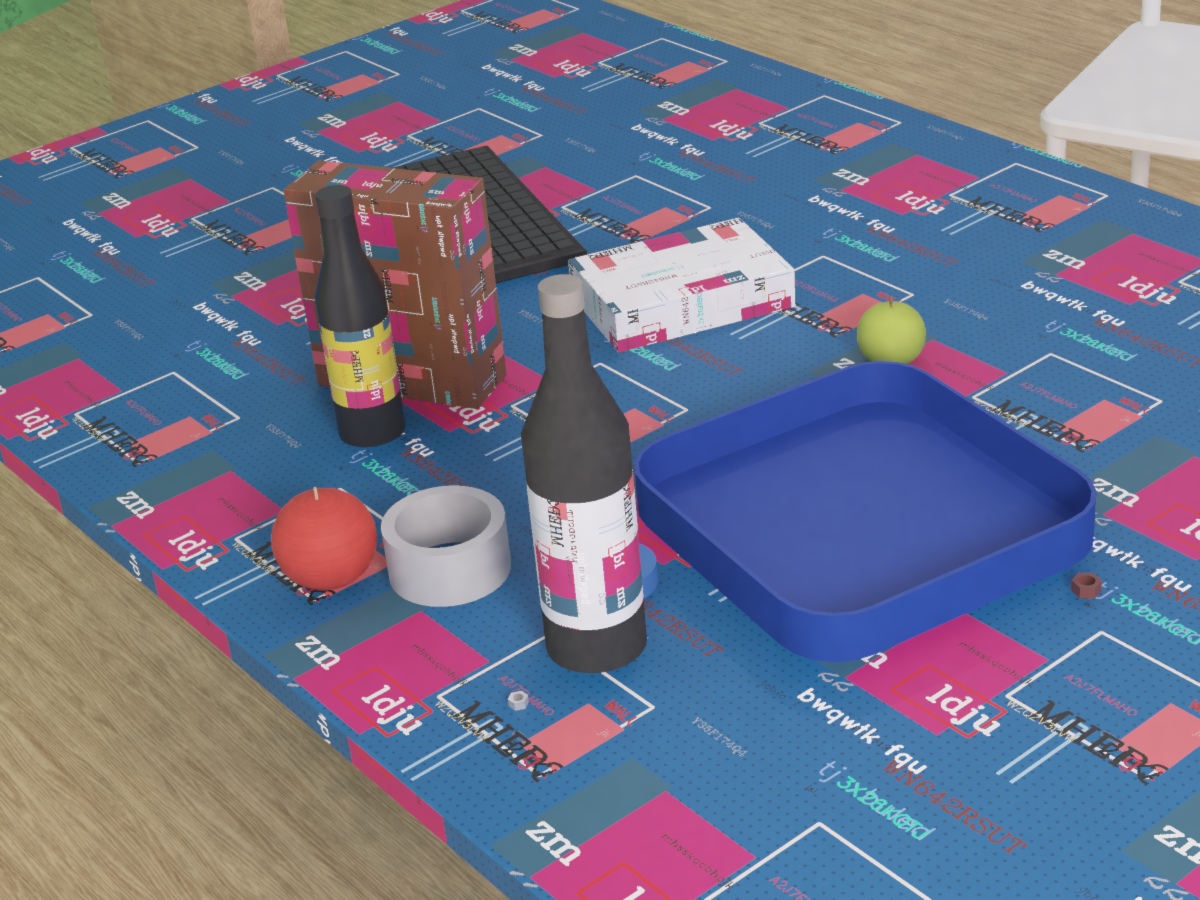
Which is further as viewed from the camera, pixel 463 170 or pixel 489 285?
pixel 463 170

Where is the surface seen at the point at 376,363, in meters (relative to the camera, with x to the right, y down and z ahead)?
(-0.192, -0.074, 1.740)

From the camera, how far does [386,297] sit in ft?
5.88

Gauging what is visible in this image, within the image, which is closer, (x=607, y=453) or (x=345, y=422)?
(x=607, y=453)

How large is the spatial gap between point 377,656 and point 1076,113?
5.595ft

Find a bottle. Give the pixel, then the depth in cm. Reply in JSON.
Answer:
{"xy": [581, 498], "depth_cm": 140.5}

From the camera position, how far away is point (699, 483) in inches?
66.26

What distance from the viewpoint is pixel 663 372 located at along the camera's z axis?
6.064 feet

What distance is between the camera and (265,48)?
3.40 metres

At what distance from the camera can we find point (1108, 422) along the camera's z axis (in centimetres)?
171.8

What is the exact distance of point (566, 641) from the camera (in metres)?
1.48

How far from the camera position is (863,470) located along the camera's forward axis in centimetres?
168.0

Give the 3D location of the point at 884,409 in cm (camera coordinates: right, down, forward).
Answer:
(24.6, -3.5, 175.8)

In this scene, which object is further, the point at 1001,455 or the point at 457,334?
the point at 457,334

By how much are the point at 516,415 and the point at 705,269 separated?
252mm

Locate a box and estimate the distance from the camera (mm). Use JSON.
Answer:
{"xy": [416, 272], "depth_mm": 1763}

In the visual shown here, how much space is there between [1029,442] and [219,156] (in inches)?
44.01

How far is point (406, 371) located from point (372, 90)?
760 mm

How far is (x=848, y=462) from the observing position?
169.2cm
